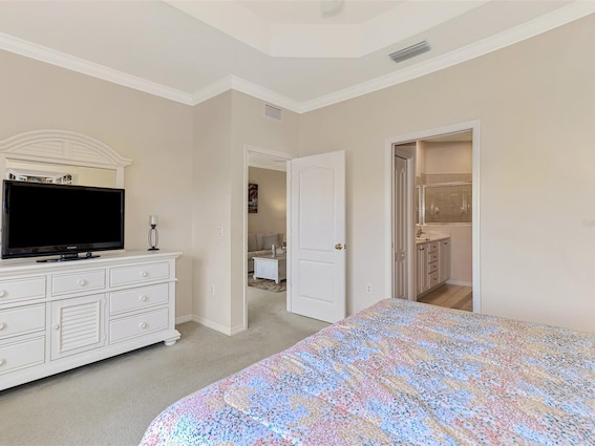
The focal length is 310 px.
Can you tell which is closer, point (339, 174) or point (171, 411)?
point (171, 411)

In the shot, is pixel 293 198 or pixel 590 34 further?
pixel 293 198

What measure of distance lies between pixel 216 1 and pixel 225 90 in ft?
3.34

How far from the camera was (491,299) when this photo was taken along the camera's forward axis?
2761 millimetres

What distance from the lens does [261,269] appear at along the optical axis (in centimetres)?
599

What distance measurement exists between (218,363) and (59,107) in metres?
2.78

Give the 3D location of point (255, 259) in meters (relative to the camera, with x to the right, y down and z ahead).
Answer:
(-0.85, 0.73, 6.03)

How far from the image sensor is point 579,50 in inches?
93.7

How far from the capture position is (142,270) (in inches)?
112

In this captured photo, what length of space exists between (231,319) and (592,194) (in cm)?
329

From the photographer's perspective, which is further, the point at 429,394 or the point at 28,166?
the point at 28,166

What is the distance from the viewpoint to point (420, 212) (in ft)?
21.3

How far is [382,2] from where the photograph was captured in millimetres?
2571

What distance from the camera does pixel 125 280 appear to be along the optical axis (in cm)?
272

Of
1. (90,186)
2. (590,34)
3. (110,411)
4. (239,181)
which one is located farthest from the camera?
(239,181)

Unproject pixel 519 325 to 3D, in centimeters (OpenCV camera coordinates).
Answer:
(123, 57, 175)

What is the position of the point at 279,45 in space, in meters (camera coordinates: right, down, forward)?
(-0.18, -1.67, 2.87)

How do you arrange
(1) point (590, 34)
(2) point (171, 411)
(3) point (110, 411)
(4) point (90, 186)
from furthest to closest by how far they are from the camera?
(4) point (90, 186), (1) point (590, 34), (3) point (110, 411), (2) point (171, 411)

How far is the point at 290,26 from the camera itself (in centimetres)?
285

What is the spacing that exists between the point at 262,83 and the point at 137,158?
1.63 metres

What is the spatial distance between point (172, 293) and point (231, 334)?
0.78m

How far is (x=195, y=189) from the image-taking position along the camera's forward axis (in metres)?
3.75

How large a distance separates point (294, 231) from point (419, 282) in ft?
7.16
